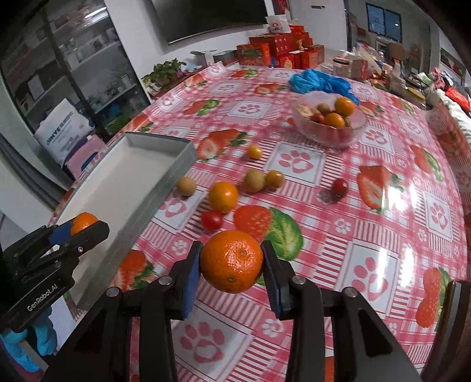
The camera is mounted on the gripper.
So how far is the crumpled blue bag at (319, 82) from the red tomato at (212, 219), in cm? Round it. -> approx. 43 cm
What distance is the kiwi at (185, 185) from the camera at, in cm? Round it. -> approx. 22 cm
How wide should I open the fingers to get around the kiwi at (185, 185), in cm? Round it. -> approx. 3 cm
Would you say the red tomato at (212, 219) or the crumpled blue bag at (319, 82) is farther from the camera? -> the crumpled blue bag
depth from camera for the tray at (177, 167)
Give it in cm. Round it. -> approx. 24 cm
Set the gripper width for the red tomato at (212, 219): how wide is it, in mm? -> approx. 24 mm
